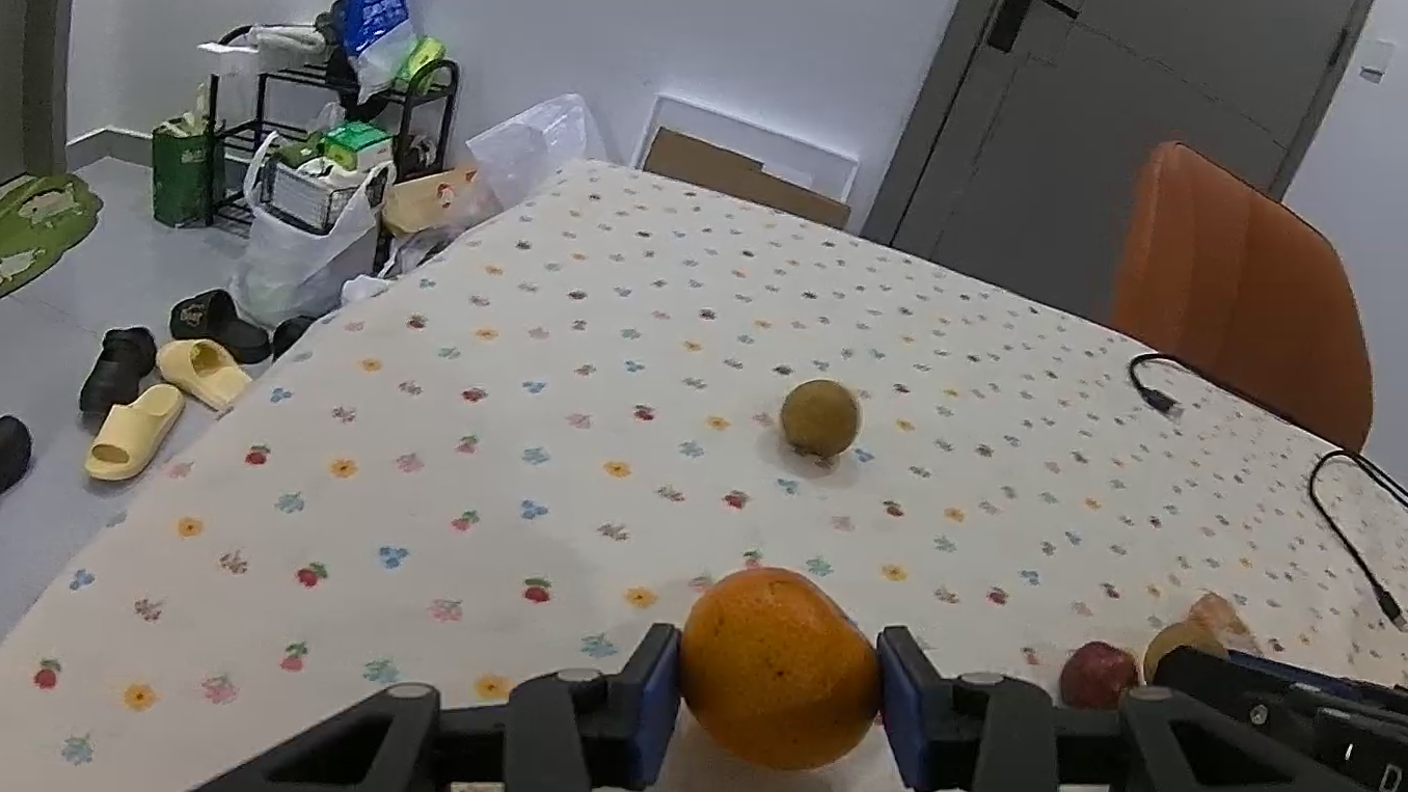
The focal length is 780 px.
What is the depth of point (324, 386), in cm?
20.9
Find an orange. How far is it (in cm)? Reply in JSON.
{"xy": [779, 666], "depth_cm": 13.2}
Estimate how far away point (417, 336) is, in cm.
24.5
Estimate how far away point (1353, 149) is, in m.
1.25
